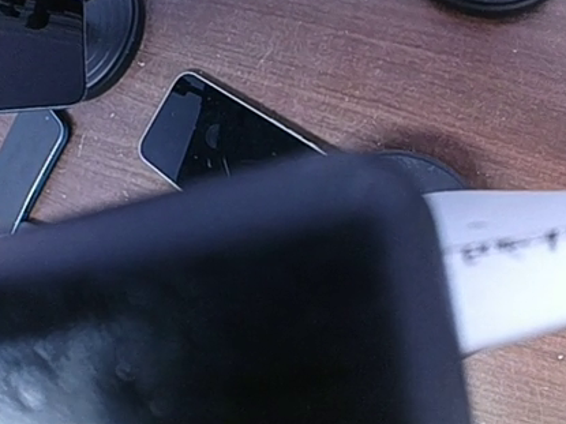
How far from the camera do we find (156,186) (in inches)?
12.68

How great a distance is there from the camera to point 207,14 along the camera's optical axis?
311 mm

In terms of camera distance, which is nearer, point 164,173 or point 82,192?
point 164,173

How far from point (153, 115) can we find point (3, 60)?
138mm

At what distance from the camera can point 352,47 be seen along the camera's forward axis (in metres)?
0.28

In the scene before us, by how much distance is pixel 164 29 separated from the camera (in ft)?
1.06

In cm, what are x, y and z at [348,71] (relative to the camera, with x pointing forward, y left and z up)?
(27.5, -4.0, 8.7)

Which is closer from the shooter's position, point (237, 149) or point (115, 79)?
point (237, 149)

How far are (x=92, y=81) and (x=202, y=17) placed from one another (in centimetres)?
10.1

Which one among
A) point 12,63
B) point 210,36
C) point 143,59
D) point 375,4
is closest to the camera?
point 12,63

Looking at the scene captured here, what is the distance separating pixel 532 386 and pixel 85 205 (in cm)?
34.1

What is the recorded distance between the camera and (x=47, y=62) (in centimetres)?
21.3

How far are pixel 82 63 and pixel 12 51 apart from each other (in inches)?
1.65

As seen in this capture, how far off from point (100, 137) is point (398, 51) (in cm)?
23.2

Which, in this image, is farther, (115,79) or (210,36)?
(115,79)

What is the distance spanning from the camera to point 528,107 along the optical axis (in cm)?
23.7

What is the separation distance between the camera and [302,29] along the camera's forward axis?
0.29m

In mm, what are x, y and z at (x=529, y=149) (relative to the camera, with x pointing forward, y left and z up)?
(237, -141, 34)

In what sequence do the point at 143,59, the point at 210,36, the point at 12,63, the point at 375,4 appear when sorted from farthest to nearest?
the point at 143,59 > the point at 210,36 > the point at 375,4 > the point at 12,63

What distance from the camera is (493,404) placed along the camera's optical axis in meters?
0.24

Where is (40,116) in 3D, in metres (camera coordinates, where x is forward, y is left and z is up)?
(0.358, 0.211, 0.079)

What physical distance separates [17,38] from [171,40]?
0.14m

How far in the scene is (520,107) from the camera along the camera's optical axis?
0.24 m
